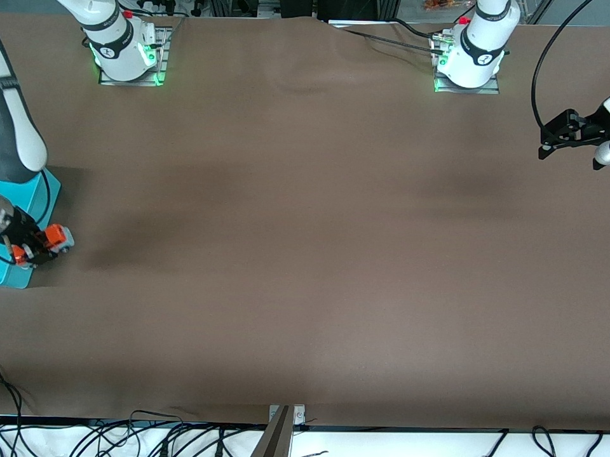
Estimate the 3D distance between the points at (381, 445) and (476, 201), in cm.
67.2
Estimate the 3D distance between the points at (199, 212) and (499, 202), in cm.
81.8
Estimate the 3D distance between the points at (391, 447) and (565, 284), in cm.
60.6
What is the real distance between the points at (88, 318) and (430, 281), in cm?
86.6
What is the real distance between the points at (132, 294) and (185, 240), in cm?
18.9
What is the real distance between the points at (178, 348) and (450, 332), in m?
0.667
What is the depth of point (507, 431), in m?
0.950
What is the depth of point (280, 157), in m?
1.175
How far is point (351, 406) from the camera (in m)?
0.968
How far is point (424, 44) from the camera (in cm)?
128.3
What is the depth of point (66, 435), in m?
0.955
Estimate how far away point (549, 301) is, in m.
1.047
